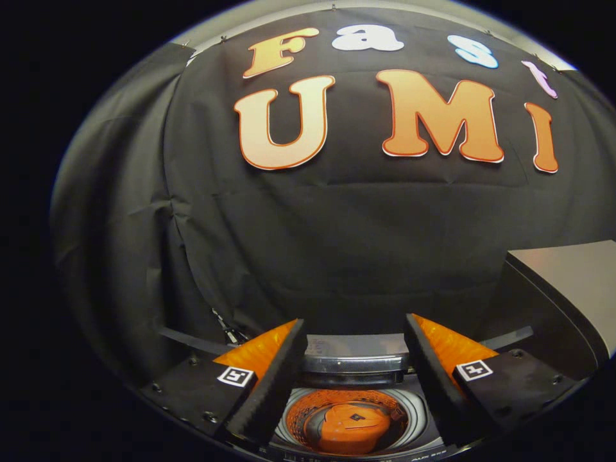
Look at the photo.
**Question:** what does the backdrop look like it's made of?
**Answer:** It looks like black fabric with some wrinkles in it.

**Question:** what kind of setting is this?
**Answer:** Indoors, in front of a dark curtain-like backdrop.

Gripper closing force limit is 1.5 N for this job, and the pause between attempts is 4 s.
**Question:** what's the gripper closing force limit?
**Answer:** The closing force limit is 1.5 N.

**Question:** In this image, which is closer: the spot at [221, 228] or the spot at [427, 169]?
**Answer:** spot at [427, 169]

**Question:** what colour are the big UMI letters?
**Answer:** They're orange.

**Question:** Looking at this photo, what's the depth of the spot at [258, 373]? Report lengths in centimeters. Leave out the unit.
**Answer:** 7.7

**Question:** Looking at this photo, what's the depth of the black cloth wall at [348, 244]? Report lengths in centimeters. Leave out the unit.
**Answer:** 47.0

